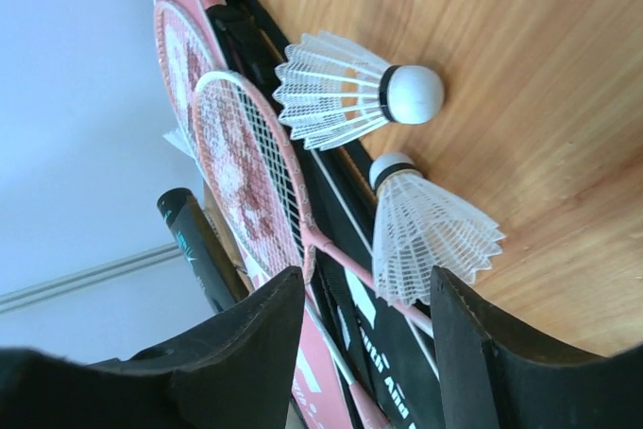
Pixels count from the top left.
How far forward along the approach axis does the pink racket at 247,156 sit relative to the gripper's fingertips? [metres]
0.189 m
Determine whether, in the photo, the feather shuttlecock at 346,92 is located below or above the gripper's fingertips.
above
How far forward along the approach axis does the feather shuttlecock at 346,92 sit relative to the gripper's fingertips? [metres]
0.092 m
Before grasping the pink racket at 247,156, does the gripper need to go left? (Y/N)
Y
